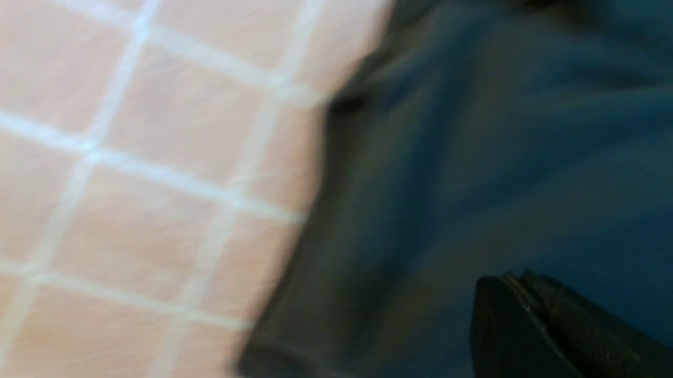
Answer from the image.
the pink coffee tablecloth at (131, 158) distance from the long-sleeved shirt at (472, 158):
12.0 centimetres.
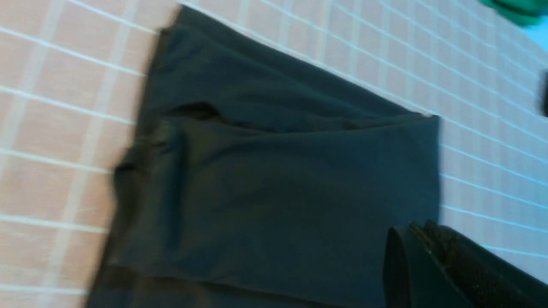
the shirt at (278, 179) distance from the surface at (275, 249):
6.3 centimetres.
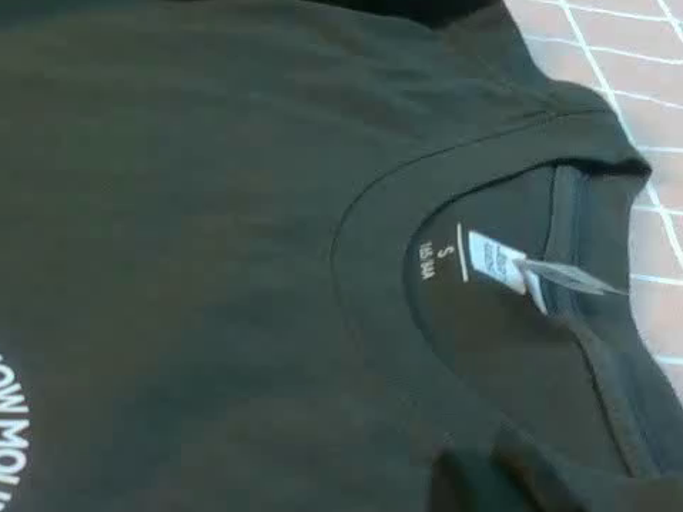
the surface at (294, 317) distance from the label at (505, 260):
7.9 centimetres.
